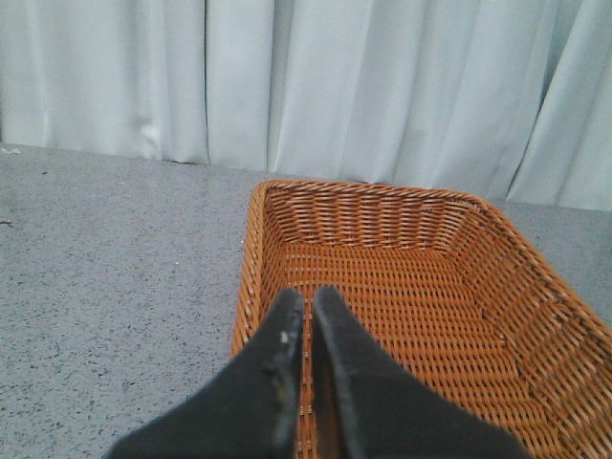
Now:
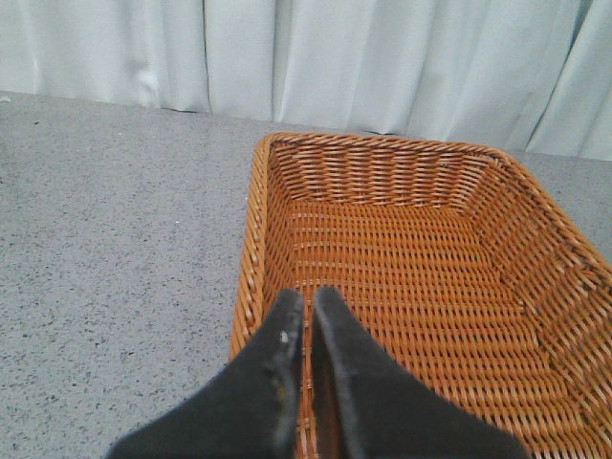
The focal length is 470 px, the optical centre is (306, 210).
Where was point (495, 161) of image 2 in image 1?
[474, 206]
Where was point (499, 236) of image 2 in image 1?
[480, 275]
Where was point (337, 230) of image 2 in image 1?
[328, 270]
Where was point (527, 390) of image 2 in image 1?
[508, 416]
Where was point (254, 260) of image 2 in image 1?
[251, 292]
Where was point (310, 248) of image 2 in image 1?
[302, 286]
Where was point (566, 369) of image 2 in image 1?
[545, 397]
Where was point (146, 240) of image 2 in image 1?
[147, 279]
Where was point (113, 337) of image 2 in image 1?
[115, 368]
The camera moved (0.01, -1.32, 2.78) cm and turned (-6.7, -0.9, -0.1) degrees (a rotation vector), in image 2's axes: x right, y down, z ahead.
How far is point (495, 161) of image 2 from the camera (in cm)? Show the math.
Same point in image 1: (474, 206)
Lens distortion: small
Corrected for the turn = (474, 206) rotated by (6.7, 0.9, 0.1) degrees = (484, 151)
Shift in x = 484 - 495 = -11 px
Pixels from centre = 484 - 306 = 178 px
Depth = (focal length × move right - pixels from centre × move ahead) / shift = (470 × 0.01 - 178 × 2.78) / (-11) = (4.7 - 494.84) / (-11) = -490.14 / (-11) = 44.6 cm
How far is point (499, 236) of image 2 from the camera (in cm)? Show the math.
Same point in image 1: (480, 275)
Lens distortion: small
Corrected for the turn = (480, 275) rotated by (6.7, 0.9, 0.1) degrees = (487, 220)
Shift in y = 220 - 236 = -16 px
Pixels from centre = 220 - 210 = 10 px
Depth = (focal length × move down - pixels from centre × move ahead) / shift = (470 × (-1.32) - 10 × 2.78) / (-16) = (-620.4 - 27.8) / (-16) = -648.2 / (-16) = 40.5 cm
